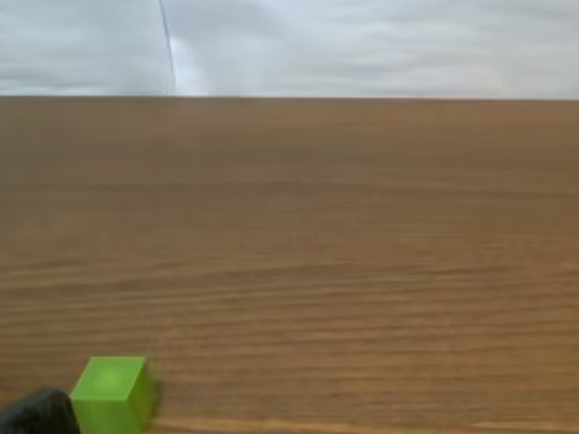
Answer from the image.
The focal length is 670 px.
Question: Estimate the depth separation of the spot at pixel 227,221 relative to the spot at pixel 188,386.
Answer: approximately 0.129 meters

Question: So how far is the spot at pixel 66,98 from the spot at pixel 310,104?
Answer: approximately 0.237 meters

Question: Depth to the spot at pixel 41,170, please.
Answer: approximately 0.558 meters

